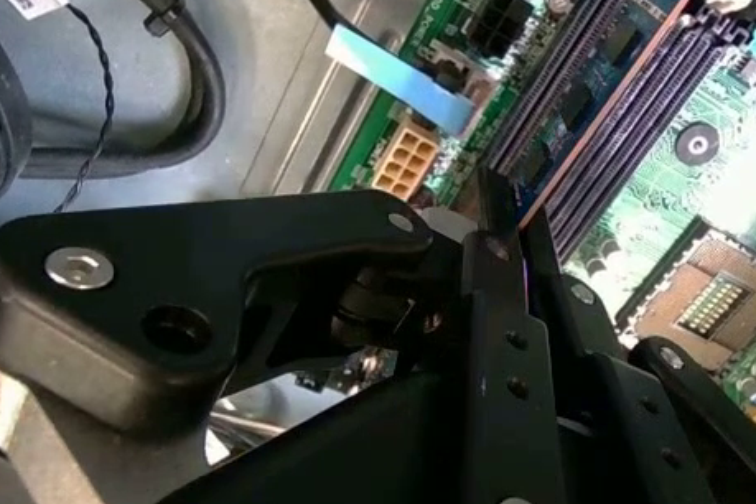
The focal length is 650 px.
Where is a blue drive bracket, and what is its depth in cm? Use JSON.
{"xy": [350, 48], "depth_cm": 14.4}
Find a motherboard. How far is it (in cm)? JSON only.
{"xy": [723, 56], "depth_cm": 16.3}
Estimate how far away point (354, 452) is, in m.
0.071
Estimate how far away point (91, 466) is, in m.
0.063
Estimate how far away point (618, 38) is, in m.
0.153
